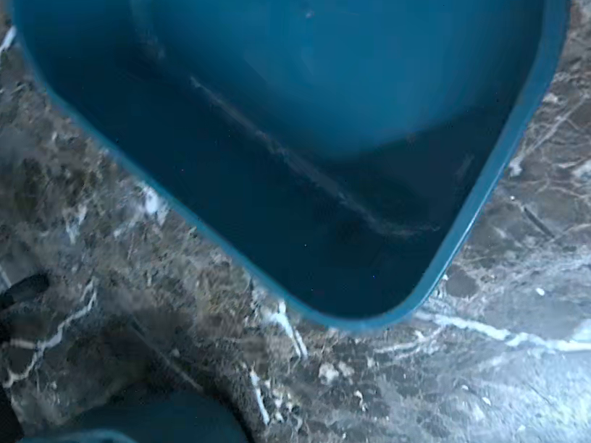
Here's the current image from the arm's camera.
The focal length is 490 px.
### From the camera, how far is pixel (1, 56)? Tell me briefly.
Looks like 422 mm.

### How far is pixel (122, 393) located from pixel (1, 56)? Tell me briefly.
Close to 273 mm.

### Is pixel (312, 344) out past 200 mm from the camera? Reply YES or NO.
YES

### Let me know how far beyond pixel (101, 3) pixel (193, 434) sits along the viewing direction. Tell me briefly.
Estimated 47 mm.

